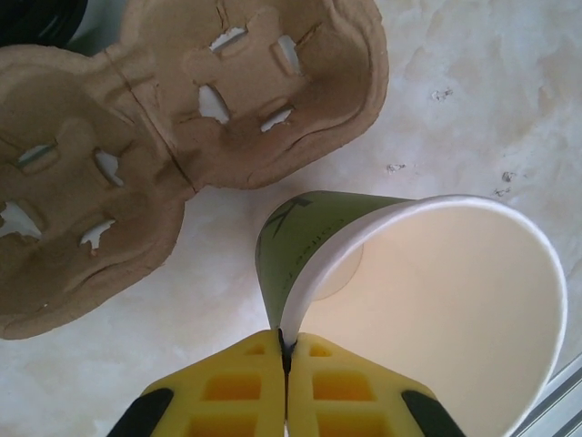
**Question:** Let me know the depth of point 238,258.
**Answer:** Roughly 20.2 cm.

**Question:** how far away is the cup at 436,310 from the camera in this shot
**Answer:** Roughly 14.4 cm.

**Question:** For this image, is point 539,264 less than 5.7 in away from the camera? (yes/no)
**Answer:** Yes.

